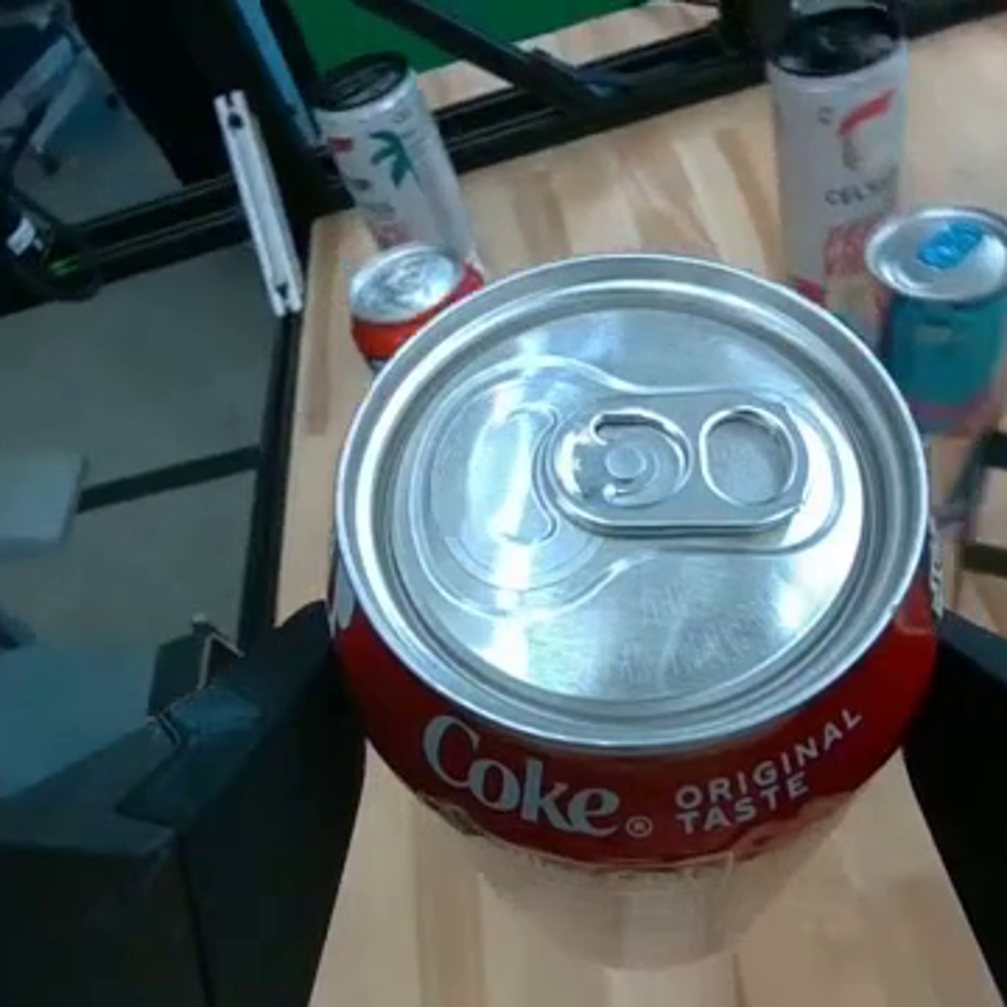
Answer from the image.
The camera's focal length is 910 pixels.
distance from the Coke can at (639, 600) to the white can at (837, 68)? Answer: Around 35.2 centimeters.
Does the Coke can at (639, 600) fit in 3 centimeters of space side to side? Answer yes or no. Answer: No.
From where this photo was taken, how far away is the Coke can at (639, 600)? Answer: Around 8.1 centimeters.
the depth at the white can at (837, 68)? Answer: Around 36.5 centimeters.
